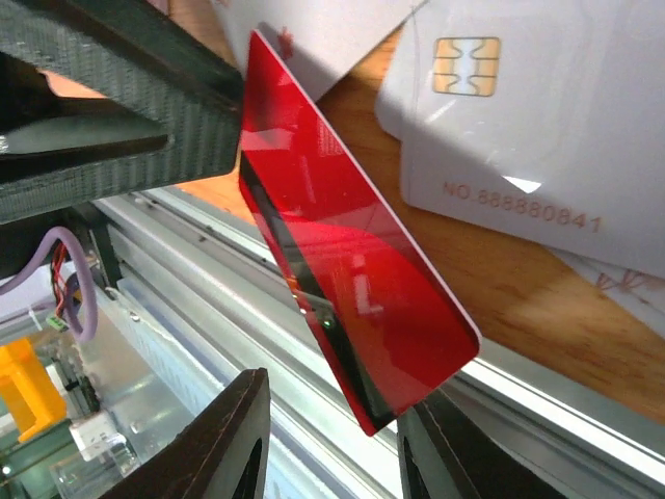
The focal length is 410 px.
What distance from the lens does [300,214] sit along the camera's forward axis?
0.312 feet

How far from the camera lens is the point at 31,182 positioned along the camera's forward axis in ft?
0.28

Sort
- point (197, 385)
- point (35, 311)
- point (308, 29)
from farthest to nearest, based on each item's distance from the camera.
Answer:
point (35, 311) → point (197, 385) → point (308, 29)

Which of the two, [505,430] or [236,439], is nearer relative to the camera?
[236,439]

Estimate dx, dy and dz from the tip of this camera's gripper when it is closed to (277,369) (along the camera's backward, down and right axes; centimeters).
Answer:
(-6.5, 1.4, -2.1)

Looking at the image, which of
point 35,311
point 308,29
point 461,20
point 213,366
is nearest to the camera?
point 461,20

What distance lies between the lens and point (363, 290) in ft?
0.28

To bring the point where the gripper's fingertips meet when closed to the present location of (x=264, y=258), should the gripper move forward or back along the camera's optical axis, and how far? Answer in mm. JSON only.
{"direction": "forward", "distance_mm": 70}

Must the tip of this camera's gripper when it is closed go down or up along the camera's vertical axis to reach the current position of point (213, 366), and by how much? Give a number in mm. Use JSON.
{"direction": "down", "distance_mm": 28}

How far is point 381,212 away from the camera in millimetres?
77

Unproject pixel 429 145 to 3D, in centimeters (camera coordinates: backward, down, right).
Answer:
(-7.7, -1.9, 1.9)

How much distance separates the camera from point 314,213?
91 mm

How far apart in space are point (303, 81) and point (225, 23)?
0.03 meters

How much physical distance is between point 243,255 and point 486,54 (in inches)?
5.21

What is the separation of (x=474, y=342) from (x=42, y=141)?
0.13 meters

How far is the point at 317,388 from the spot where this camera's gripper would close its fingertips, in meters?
0.05

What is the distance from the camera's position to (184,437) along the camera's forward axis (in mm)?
63

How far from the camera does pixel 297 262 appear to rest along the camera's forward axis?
0.10 meters

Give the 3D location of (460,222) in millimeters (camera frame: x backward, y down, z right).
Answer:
(-80, -5, 26)

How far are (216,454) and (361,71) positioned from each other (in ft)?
0.24

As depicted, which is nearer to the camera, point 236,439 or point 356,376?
point 236,439

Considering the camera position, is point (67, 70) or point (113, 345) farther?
point (113, 345)

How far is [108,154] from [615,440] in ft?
0.42

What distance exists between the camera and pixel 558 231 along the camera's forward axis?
0.215 ft

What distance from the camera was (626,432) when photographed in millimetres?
87

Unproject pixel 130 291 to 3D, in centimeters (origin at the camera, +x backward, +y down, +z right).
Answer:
(-27.7, 3.1, -13.6)

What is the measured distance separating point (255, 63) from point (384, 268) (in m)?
0.06
